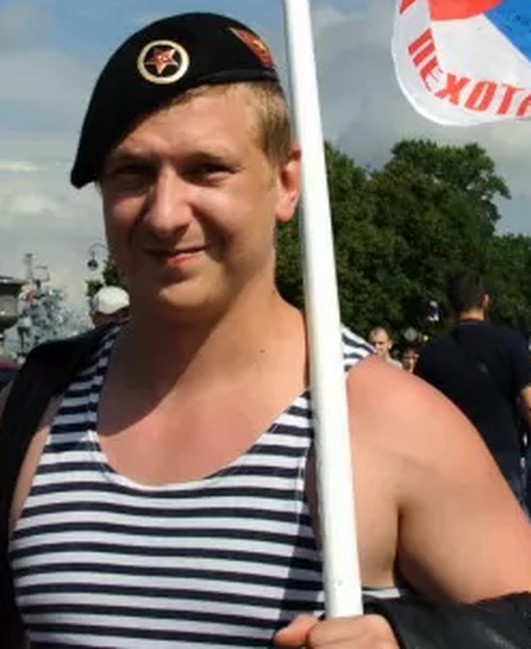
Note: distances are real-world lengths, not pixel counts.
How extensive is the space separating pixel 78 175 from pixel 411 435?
0.57m

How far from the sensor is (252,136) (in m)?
2.33

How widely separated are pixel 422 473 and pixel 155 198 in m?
0.47

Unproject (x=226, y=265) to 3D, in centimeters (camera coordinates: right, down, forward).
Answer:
(-5, -7, 228)

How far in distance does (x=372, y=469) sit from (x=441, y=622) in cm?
25

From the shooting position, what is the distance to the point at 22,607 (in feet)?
7.63

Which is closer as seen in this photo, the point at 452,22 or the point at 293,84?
the point at 293,84

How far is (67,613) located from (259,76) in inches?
28.4

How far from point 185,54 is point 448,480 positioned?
62 cm

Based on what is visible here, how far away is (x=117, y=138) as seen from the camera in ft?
7.56

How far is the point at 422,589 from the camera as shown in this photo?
2.18 metres

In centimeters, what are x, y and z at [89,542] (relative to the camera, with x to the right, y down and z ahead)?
(-22, 27, 225)

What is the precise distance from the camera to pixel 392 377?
2239 mm

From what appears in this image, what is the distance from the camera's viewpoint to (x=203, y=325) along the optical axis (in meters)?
2.31

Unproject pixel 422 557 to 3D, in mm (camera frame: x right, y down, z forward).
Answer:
(184, 273, 2170)

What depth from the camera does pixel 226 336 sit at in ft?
7.61

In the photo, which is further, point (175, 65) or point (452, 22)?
point (452, 22)

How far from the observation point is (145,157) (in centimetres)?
228

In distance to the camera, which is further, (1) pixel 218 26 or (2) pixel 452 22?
(2) pixel 452 22

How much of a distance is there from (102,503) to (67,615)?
144 millimetres

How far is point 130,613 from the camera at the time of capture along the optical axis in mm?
2211
